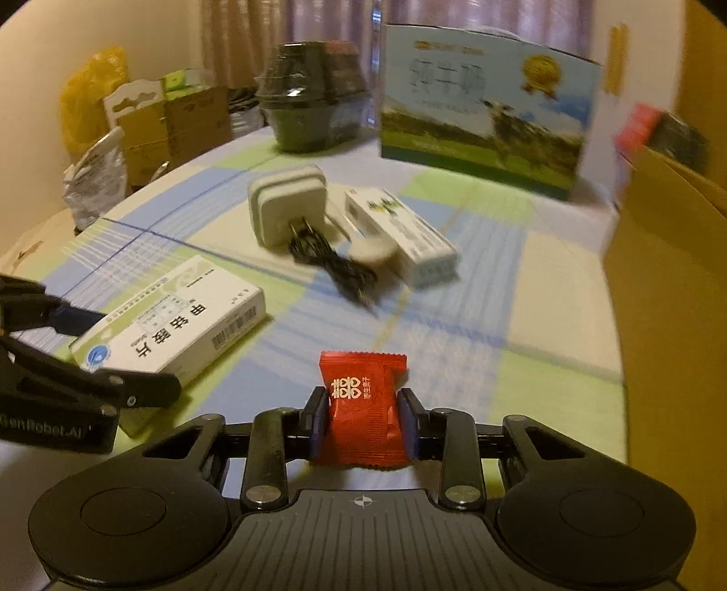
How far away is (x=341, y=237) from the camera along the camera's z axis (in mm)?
289

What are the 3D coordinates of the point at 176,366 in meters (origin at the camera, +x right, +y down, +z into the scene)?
(-0.100, 0.028, 0.163)

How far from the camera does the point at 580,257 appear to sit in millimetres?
282

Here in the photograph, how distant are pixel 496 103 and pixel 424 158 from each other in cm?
12.8

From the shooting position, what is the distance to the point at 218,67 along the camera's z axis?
135.6cm

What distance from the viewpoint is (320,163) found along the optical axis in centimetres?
42.9

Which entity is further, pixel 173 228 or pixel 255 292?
pixel 173 228

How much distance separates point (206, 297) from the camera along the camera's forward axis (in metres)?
0.20

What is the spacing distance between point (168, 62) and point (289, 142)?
1.62 meters

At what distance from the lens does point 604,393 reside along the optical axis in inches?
6.79

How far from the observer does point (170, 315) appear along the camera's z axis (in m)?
0.18

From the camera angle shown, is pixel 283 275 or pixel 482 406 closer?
pixel 482 406

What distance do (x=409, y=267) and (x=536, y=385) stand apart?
4.49 inches

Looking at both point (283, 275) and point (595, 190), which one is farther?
point (595, 190)

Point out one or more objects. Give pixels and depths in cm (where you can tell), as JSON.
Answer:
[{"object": "white charger", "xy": [288, 211], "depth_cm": 25.1}, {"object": "red candy packet", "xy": [361, 405], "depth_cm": 13.1}, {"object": "milk carton box", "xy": [481, 104], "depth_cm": 33.9}, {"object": "long white box", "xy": [399, 236], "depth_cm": 24.2}, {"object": "black cable", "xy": [334, 261]}, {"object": "brown cardboard box", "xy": [668, 273]}]

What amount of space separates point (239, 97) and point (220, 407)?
4.944 feet

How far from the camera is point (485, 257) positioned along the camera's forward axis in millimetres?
272

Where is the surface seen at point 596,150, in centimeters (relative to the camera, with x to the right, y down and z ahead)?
(68.5, -47.5, 73.1)
